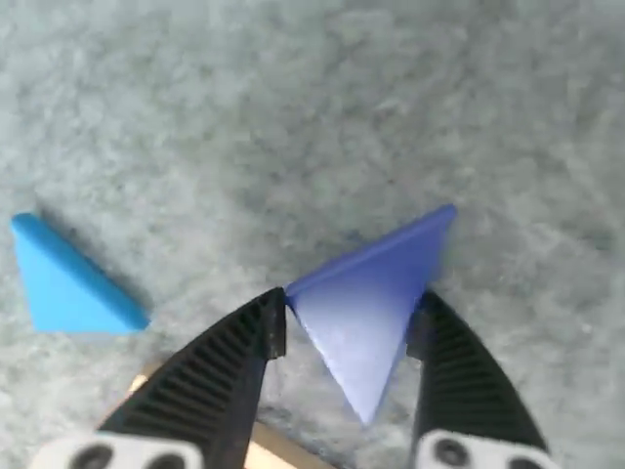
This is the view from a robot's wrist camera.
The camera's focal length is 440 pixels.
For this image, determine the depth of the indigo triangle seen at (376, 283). Somewhere near 10.9 centimeters.
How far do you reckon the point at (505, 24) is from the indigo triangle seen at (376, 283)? I get 6.5 centimeters.
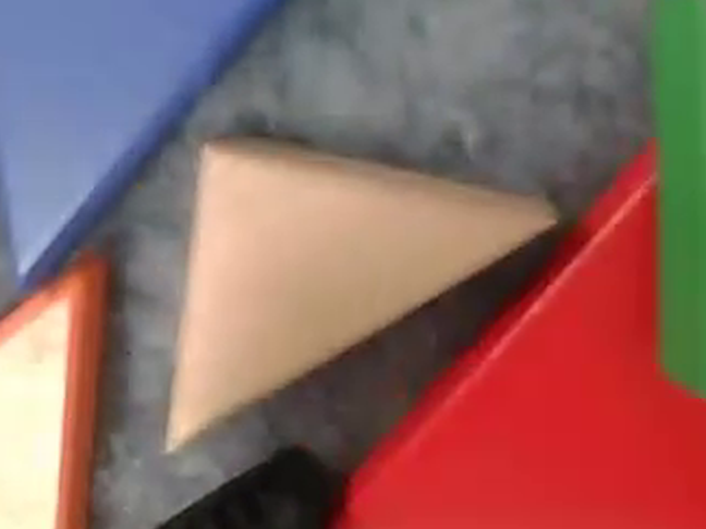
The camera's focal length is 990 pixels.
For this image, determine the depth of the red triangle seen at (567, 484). Somewhere near 10.3 centimeters.
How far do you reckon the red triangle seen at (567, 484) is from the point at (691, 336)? I get 2.2 centimeters.
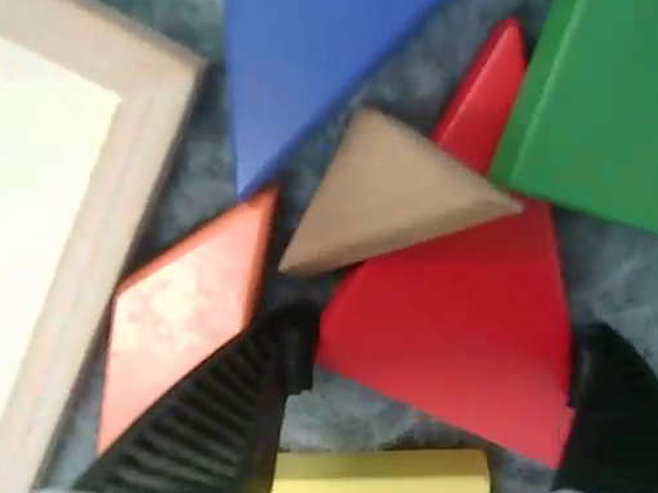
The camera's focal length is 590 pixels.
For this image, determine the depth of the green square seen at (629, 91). Somewhere near 8.4 centimeters.
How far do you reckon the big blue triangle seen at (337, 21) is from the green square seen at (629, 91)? I get 4.4 centimeters.
